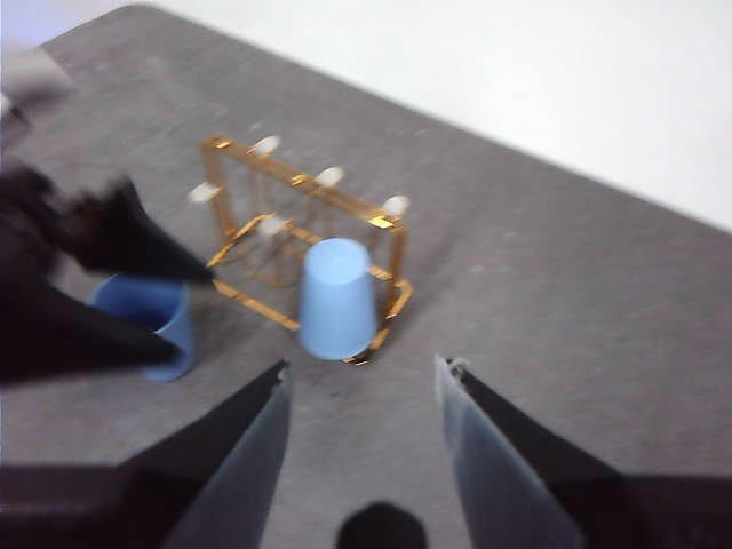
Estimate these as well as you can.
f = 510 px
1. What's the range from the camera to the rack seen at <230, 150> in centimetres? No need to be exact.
Estimated at 51 cm.
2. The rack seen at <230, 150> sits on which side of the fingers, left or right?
Pretty sure it's left.
